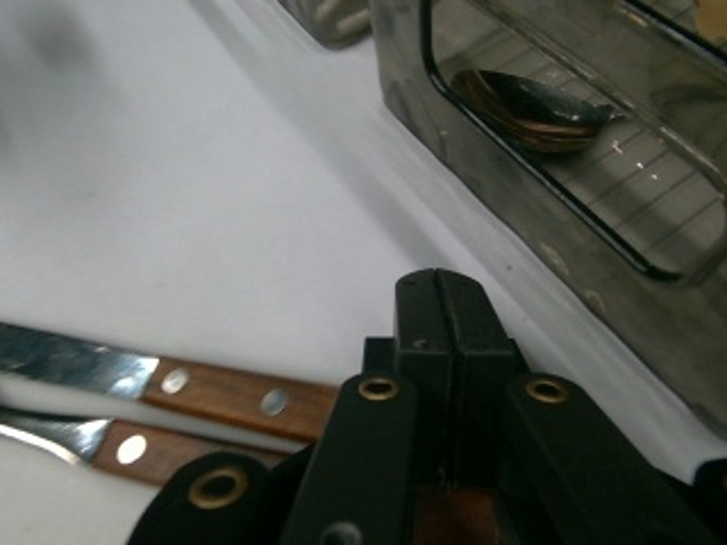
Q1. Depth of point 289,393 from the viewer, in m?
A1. Somewhere near 0.119 m.

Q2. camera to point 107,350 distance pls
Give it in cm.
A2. Roughly 13.9 cm.

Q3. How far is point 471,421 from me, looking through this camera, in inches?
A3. Estimated at 2.9 in.

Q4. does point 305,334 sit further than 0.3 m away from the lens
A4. Nope

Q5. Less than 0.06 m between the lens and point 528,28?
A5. Nope

